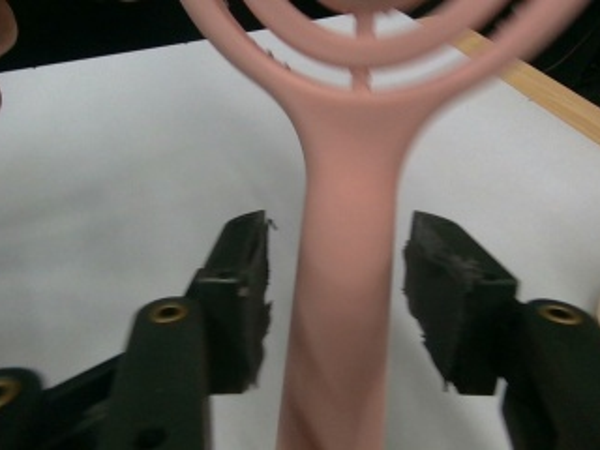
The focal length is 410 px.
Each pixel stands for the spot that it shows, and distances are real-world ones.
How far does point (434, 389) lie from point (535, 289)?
92mm

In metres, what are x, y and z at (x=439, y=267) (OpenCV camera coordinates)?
(0.028, 0.008, 0.082)

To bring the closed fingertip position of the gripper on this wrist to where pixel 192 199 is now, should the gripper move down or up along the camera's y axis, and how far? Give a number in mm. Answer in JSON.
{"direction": "up", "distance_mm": 22}

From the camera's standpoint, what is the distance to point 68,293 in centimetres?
20.5

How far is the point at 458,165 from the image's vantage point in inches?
11.75

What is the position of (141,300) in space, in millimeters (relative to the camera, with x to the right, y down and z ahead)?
(-81, 39, 206)

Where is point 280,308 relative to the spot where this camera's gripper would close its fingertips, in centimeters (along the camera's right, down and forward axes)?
(-1.8, 3.7, 9.9)

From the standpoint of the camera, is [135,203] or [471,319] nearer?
[471,319]

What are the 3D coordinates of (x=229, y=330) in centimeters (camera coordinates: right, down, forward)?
(-1.3, 1.9, 7.4)

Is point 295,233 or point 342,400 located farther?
point 295,233

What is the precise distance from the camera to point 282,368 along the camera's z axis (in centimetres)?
19.1

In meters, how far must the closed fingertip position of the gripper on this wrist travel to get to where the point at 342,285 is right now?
0.012

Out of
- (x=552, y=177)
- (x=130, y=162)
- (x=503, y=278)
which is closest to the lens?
(x=503, y=278)

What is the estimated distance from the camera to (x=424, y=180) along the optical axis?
284mm

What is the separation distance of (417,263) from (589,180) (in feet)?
0.932

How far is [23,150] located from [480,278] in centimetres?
29.5

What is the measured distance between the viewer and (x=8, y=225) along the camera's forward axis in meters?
0.227

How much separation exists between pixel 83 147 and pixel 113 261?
102 millimetres

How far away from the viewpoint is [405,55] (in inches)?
3.48

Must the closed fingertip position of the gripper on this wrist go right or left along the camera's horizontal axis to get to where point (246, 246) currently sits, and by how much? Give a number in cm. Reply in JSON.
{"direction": "left", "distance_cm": 1.9}

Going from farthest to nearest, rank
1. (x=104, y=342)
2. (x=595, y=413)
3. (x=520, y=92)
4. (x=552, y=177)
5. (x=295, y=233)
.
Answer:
(x=520, y=92) > (x=552, y=177) > (x=295, y=233) > (x=104, y=342) > (x=595, y=413)

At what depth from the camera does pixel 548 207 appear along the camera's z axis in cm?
28.0

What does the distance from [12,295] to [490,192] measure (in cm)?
29.3

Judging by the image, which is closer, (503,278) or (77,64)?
(503,278)

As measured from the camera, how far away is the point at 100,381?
0.065 metres

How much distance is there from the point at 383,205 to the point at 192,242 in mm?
155

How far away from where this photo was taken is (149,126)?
0.962 ft
